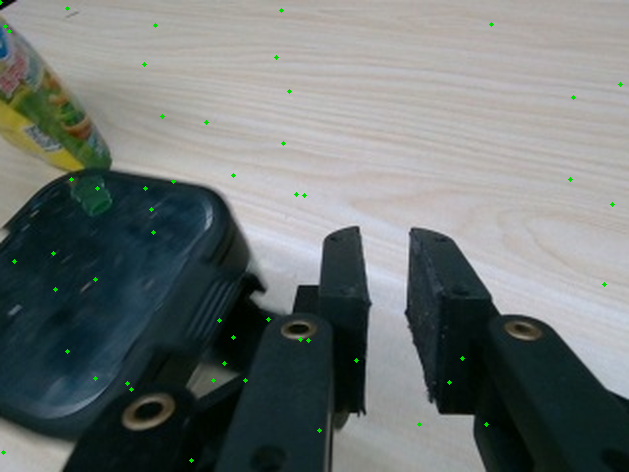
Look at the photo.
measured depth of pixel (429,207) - 21.7 cm.
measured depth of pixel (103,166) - 28.5 cm.
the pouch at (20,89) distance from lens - 23.6 cm.
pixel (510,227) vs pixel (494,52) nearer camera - Pixel (510,227).
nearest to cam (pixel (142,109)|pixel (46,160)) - Pixel (46,160).
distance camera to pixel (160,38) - 39.0 cm.
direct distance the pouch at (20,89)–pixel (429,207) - 22.4 cm.
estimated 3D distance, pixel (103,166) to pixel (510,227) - 24.8 cm.
